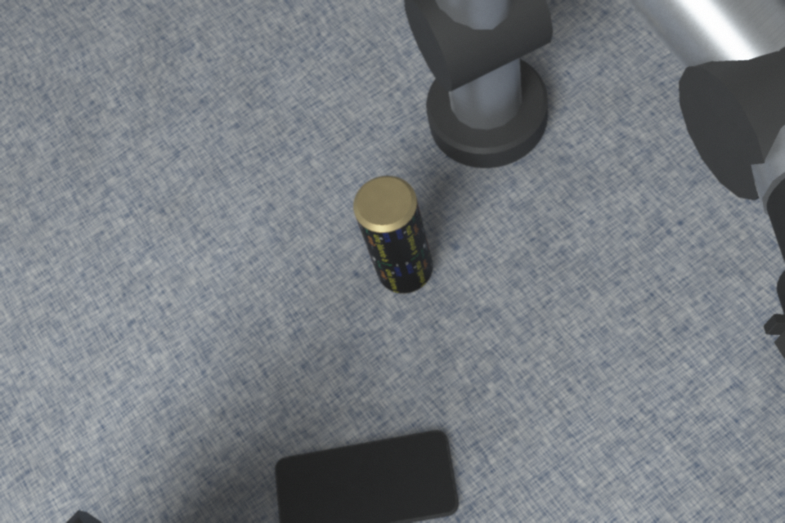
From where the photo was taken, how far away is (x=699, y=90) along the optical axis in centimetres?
62.3

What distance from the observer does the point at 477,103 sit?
949 mm

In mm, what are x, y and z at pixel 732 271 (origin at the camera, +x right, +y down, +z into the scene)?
(302, 9, 928)

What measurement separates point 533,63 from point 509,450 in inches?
15.73

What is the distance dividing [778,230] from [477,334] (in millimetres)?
395

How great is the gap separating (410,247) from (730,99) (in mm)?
351

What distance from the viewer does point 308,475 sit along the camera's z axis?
2.936 ft

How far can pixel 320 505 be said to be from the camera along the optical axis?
88.2 cm

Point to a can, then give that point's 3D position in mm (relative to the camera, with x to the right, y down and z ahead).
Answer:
[394,233], at (2, -23, 851)

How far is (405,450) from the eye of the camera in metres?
0.892

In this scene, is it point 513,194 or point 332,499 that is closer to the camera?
point 332,499

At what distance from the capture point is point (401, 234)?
0.857 m

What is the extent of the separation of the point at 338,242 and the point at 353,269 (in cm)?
3.3

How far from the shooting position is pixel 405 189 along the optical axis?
2.811 ft

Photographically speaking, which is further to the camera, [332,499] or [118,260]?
[118,260]

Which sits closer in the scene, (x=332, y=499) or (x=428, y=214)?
(x=332, y=499)

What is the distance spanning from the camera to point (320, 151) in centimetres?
104.4

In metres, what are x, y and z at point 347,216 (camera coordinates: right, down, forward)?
(-0.043, -0.043, 1.007)
